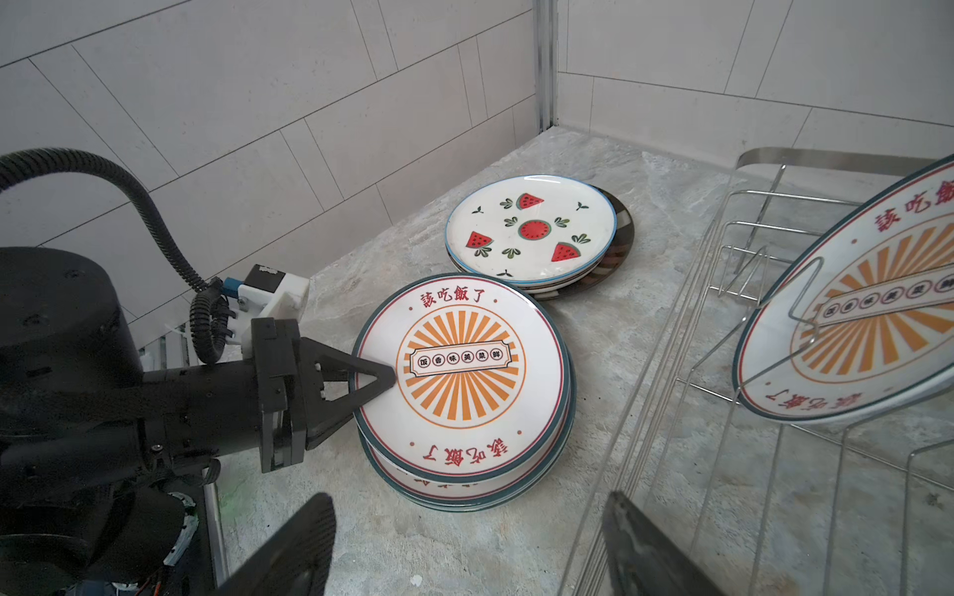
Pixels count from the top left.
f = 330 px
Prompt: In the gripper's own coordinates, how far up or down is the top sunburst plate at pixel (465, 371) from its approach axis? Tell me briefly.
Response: Move the gripper 8.2cm down.

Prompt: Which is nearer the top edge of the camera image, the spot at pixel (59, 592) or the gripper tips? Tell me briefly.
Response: The gripper tips are closer to the top edge than the spot at pixel (59, 592).

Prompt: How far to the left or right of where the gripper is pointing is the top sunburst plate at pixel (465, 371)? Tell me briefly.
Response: Maybe 0.9cm right.

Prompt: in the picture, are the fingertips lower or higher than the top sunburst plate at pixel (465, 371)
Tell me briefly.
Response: In the picture, the fingertips appear lower than the top sunburst plate at pixel (465, 371).

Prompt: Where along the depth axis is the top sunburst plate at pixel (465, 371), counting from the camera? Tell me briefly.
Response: Looks like 29.5cm.

